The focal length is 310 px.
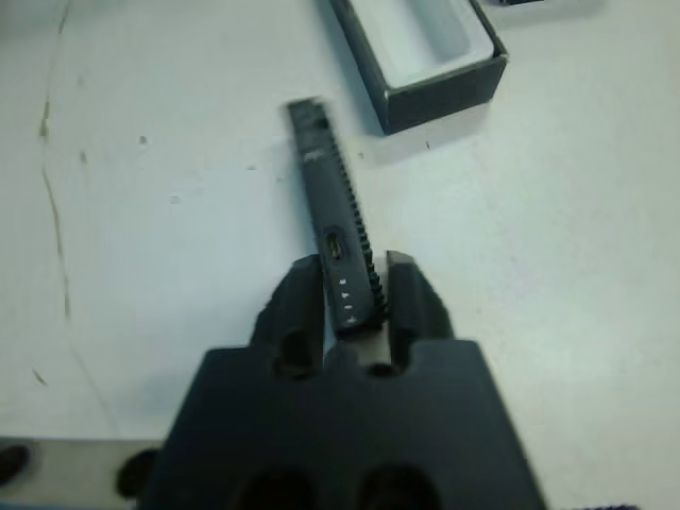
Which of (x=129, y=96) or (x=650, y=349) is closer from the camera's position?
(x=650, y=349)

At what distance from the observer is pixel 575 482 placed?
3.79 inches

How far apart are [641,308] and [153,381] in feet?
0.586

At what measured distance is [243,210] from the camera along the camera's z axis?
13.4 cm

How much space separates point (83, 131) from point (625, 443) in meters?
0.264

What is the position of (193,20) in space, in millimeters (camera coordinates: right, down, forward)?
(-85, -137, 168)

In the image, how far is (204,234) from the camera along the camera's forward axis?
134 millimetres

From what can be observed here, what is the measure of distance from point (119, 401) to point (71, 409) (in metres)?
0.022

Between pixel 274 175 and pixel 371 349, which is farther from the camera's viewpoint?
pixel 274 175

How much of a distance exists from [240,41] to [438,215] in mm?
136

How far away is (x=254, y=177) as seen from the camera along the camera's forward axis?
138 millimetres

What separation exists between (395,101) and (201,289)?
0.347 ft

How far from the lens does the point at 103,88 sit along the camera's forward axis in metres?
0.164

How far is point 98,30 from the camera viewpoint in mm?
178

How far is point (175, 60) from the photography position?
162 millimetres

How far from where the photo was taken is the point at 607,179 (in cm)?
12.0

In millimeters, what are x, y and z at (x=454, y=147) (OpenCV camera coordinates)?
(43, -52, 131)

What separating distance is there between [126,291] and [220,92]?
10.2cm

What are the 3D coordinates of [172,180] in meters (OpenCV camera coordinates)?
(-0.081, -0.042, 0.143)

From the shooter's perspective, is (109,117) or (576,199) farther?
(109,117)

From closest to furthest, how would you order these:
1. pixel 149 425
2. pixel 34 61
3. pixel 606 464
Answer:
pixel 606 464 < pixel 149 425 < pixel 34 61

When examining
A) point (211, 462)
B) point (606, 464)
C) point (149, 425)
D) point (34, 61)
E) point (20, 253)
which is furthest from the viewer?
point (34, 61)

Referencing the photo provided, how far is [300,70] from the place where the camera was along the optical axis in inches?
5.91
